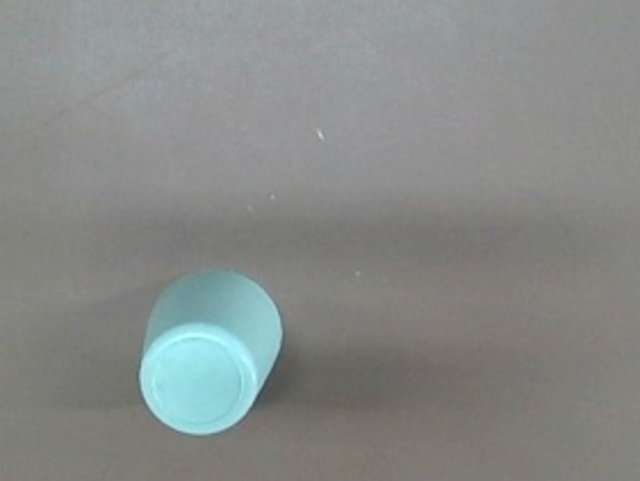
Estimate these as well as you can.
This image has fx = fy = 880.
[request] Along the viewing direction, how far away is the spot at pixel (372, 64)? Roughly is fine.
[reply] The estimated depth of the spot at pixel (372, 64) from the camera is 47cm.
[request] The spot at pixel (431, 208) or the mint cup at (206, 354), farther from camera?
[reply] Looking at the spot at pixel (431, 208) and the mint cup at (206, 354), the one further back is the spot at pixel (431, 208).
[request] Estimate the distance between the camera and the spot at pixel (265, 201). Roughly is fine.
[reply] The camera is separated from the spot at pixel (265, 201) by 49cm.
[request] What depth does the camera see the spot at pixel (543, 274) at? Roughly is fine.
[reply] The photo places the spot at pixel (543, 274) at a depth of 50cm.
[request] Quick sanity check: the spot at pixel (497, 74) more than 90cm out from the camera? True or false?
[reply] False
[request] Tell me how far into the scene the spot at pixel (71, 3) sits, measured from the camera. Roughly is fine.
[reply] From the lens, the spot at pixel (71, 3) is about 46cm away.
[request] 30cm — is the spot at pixel (185, 210) closer than that to the camera? True or false?
[reply] False
[request] how far is the mint cup at (206, 354) from the spot at pixel (265, 201) in real life
Roughly is fine.
[reply] The direct distance between the spot at pixel (265, 201) and the mint cup at (206, 354) works out to 11cm.
